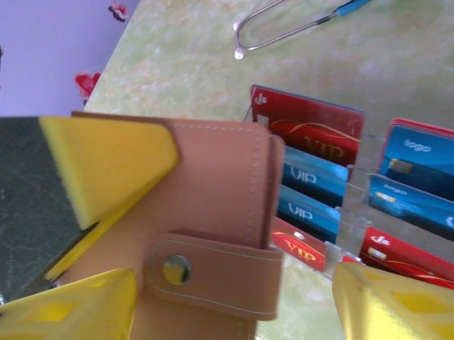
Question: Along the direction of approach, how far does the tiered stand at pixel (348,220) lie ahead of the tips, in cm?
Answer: The tiered stand at pixel (348,220) is 8.9 centimetres ahead.

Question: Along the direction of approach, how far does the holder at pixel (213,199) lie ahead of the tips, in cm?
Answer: The holder at pixel (213,199) is 1.6 centimetres ahead.

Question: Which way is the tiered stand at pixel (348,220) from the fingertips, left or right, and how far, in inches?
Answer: My estimate is 3.2 inches right.

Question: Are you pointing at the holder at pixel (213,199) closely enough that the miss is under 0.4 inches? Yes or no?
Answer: no

